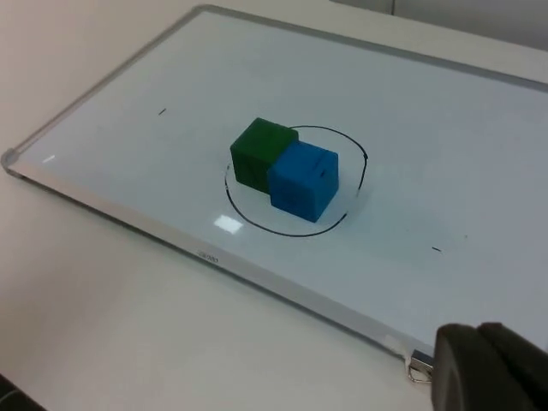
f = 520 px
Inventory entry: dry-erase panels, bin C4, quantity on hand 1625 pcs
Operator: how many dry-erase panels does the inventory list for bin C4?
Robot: The inventory lists 1625 pcs.
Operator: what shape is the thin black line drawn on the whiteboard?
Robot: a rough circle
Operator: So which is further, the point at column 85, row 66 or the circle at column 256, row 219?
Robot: the point at column 85, row 66
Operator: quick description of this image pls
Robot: A green block and a blue block sit side by side on a whiteboard with a circle drawn on it, with part of a black gripper at the lower right.
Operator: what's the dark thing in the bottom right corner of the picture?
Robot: black gripper fingers
